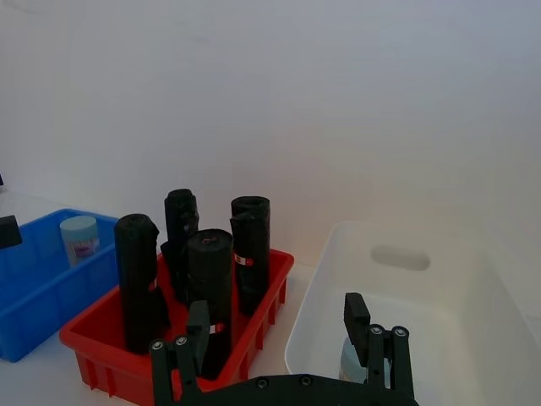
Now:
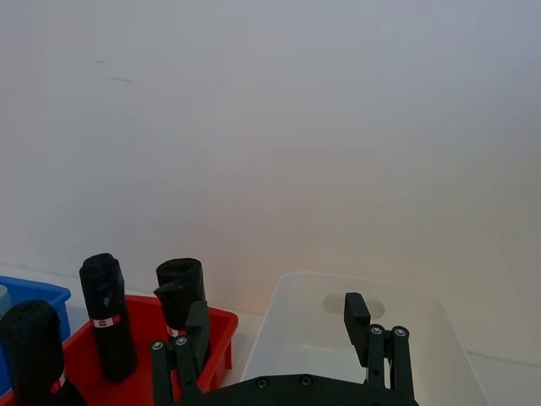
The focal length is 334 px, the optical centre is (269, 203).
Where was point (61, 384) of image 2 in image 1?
[154, 286]
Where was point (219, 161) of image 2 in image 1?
[283, 118]
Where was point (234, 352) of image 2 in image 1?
[286, 291]
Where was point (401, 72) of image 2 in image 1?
[468, 34]
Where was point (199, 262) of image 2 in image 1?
[267, 200]
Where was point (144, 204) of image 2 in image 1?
[210, 156]
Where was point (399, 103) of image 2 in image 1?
[462, 65]
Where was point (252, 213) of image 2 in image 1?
[310, 168]
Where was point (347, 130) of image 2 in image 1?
[409, 91]
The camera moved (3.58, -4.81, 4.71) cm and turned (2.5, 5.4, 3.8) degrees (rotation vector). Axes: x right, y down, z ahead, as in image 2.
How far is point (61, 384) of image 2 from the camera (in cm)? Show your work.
Same point in image 1: (154, 286)
Lens distortion: small
Corrected for the turn = (154, 286) rotated by (-2.5, -5.4, -3.8) degrees = (122, 314)
Shift in y = 314 − 384 = -70 px
Pixels from centre = 314 − 203 = 111 px
Depth = (focal length × move down − pixels from centre × move ahead) ÷ shift = (334 × (-4.81) − 111 × 4.71) ÷ (-70) = (-1606.54 − 522.81) ÷ (-70) = -2129.35 ÷ (-70) = 30.4 cm
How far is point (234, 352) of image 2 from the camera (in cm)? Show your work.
Same point in image 1: (286, 291)
Lens distortion: small
Corrected for the turn = (286, 291) rotated by (-2.5, -5.4, -3.8) degrees = (261, 306)
Shift in y = 306 − 352 = -46 px
Pixels from centre = 306 − 203 = 103 px
Depth = (focal length × move down − pixels from centre × move ahead) ÷ shift = (334 × (-4.81) − 103 × 4.71) ÷ (-46) = (-1606.54 − 485.13) ÷ (-46) = -2091.67 ÷ (-46) = 45.5 cm
